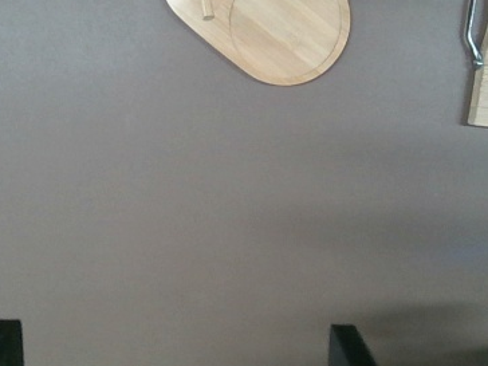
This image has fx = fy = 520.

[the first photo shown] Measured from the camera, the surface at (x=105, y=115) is 0.570 metres away.
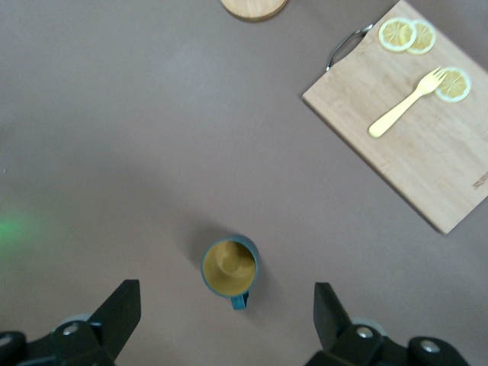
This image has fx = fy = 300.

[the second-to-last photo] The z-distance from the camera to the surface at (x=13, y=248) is 0.593 metres.
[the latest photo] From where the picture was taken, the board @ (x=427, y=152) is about 0.484 metres away.
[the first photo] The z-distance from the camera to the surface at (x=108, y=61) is 0.559 metres.
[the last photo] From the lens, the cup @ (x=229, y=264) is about 0.507 metres away.
